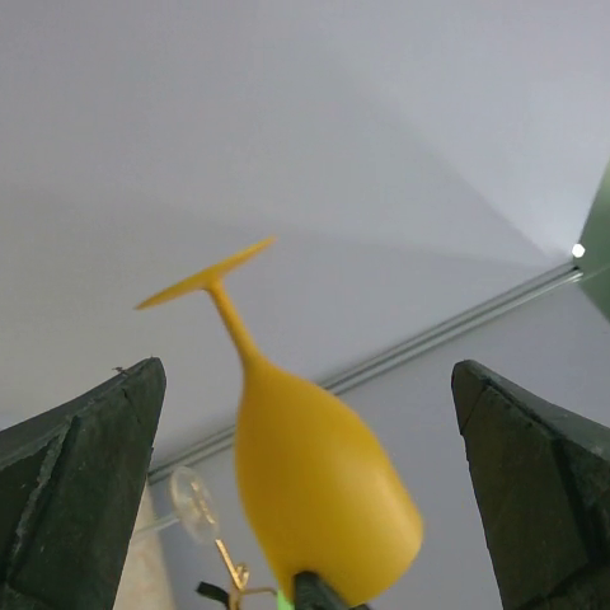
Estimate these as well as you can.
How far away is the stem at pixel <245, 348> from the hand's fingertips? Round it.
11 cm

